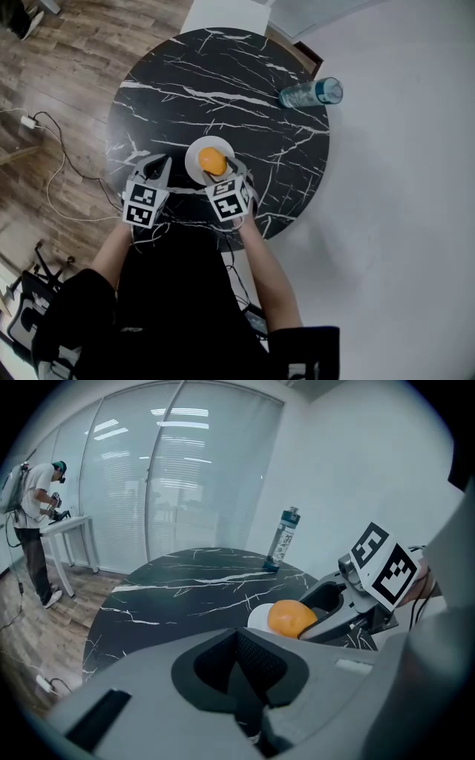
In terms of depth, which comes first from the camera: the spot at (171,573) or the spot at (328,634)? The spot at (328,634).
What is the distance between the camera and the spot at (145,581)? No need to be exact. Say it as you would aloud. Twenty-three centimetres.
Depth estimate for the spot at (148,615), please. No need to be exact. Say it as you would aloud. Sixteen centimetres.
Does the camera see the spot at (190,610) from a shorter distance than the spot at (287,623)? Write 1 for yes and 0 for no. 0
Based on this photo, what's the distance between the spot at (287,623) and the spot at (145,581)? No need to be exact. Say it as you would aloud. Thirty-one centimetres.
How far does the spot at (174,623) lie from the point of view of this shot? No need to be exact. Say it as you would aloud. Seventeen centimetres.
